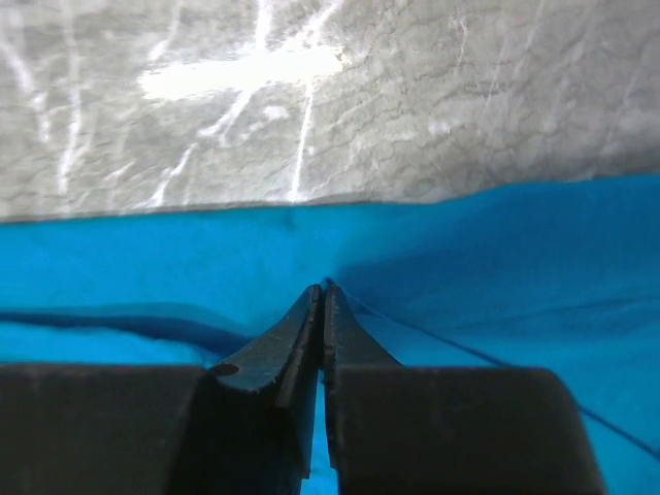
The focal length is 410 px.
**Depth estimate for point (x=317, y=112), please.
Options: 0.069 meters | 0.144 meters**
0.144 meters

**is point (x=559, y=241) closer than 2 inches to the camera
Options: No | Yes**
No

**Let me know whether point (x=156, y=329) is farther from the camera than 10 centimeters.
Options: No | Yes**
Yes

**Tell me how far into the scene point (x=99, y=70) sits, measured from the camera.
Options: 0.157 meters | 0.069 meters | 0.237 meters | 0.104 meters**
0.157 meters

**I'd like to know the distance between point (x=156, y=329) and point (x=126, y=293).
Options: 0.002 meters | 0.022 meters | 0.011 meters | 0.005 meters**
0.022 meters

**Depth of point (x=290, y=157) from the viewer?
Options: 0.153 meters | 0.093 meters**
0.153 meters

